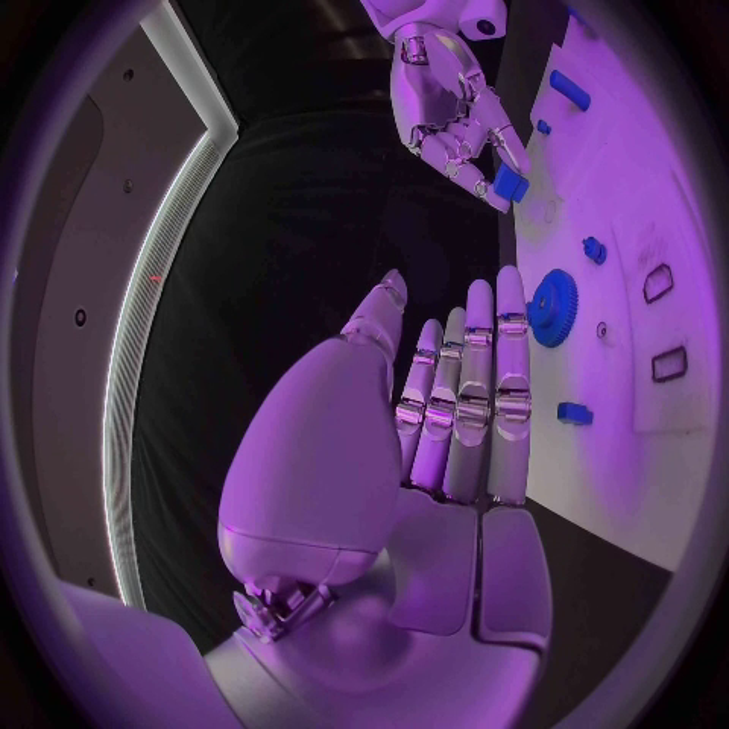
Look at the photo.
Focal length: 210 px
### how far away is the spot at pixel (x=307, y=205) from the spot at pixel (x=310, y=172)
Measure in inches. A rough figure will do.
Just about 7 in.

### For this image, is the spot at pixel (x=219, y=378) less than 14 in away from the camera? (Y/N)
N

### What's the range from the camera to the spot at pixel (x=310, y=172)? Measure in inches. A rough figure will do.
Roughly 28 in from the viewpoint.

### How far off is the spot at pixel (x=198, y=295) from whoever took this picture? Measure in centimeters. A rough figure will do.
Somewhere near 72 cm.

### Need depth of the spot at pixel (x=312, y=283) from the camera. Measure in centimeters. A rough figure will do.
Approximately 65 cm.

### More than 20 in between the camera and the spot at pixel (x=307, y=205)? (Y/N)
Y

